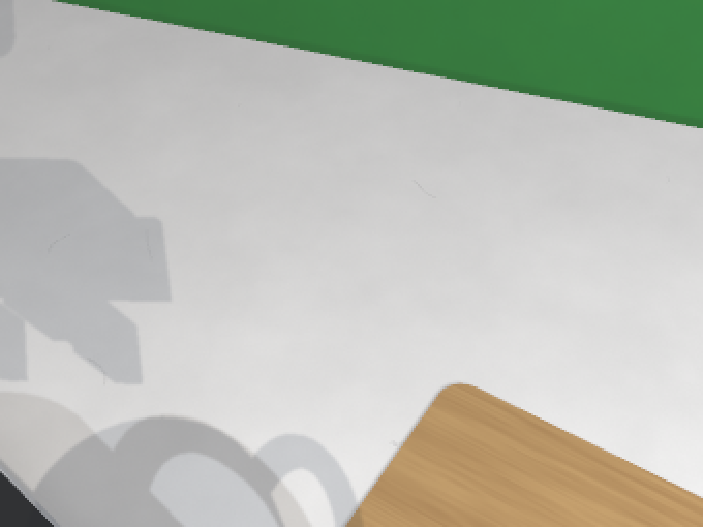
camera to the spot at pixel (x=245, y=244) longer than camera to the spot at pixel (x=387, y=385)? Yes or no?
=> Yes
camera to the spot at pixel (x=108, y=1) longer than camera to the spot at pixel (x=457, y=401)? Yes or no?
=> Yes
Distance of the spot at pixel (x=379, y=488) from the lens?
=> 344 mm
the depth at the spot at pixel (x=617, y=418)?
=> 370 mm
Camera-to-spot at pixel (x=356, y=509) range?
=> 339 mm
